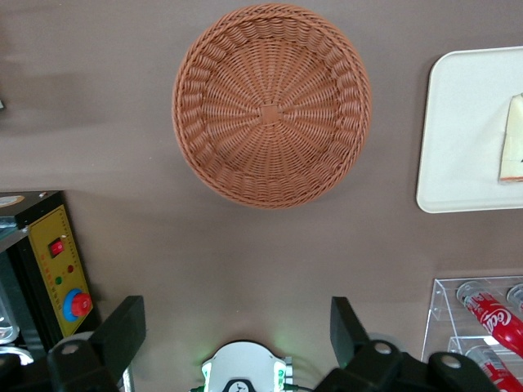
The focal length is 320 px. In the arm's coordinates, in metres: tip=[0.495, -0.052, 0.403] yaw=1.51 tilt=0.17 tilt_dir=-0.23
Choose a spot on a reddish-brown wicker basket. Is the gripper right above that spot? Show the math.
Reddish-brown wicker basket: at (271, 95)
Where the gripper would land: (261, 154)
Error right in the picture ~ 0.018 m
Error up in the picture ~ 0.094 m
Picture right, in the arm's axes = (cos(yaw), sin(yaw)) = (cos(1.51), sin(1.51)) = (0.061, 0.998)
Picture up, in the arm's axes = (-sin(yaw), cos(yaw)) = (-0.998, 0.061)
Move = error right * picture right + error up * picture up = 0.018 * (0.061, 0.998) + 0.094 * (-0.998, 0.061) = (-0.093, 0.024) m
Goal = tip + move = (0.495, -0.052) + (-0.093, 0.024) = (0.402, -0.028) m
Length of the move = sqrt((-0.093)**2 + 0.024**2) = 0.096 m
Lined up (within 0.02 m)? 0.096 >= 0.02, so no
